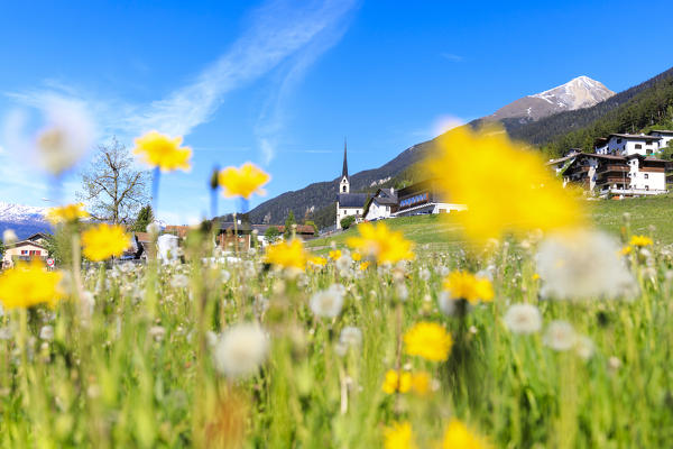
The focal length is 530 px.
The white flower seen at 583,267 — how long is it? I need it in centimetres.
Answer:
4.3 cm
